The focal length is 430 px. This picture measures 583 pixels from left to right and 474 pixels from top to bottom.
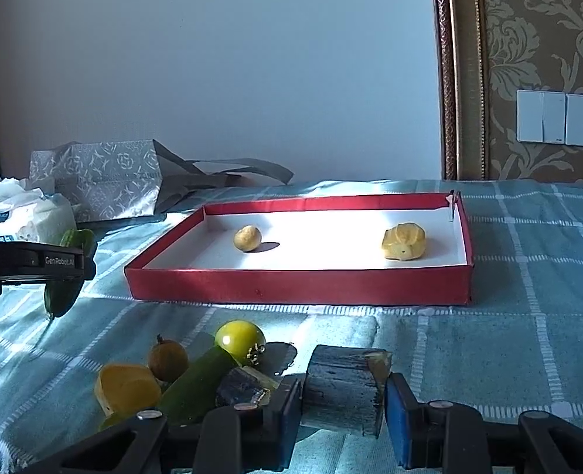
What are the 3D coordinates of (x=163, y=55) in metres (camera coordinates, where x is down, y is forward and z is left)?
(-0.403, 0.885, 0.288)

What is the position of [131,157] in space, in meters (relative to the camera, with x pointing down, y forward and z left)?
(-0.124, 0.639, 0.247)

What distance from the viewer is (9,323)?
40.2 centimetres

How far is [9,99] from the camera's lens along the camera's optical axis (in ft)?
3.49

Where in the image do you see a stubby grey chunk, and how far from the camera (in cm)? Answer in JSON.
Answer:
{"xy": [341, 377], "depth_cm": 12.9}

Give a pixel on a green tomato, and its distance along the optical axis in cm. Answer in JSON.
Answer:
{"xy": [239, 339], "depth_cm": 28.1}

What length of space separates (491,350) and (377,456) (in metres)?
0.12

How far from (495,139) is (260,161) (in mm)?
394

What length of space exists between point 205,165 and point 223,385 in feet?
1.79

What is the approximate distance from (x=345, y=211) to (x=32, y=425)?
398mm

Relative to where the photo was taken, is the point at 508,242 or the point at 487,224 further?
the point at 487,224

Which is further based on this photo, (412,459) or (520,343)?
(520,343)

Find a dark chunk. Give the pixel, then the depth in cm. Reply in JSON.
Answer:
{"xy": [242, 387], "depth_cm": 22.8}

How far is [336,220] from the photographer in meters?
0.51

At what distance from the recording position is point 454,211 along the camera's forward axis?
0.47 m

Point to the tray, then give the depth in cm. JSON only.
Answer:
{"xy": [300, 286], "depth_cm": 35.0}

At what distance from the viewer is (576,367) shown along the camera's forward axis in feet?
0.77

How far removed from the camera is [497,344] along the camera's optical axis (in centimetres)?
27.5

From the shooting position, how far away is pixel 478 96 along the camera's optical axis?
649 millimetres

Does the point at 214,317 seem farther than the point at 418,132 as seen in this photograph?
No

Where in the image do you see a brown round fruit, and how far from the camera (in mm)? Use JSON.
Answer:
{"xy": [168, 358], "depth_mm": 283}

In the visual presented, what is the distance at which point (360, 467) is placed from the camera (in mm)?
198
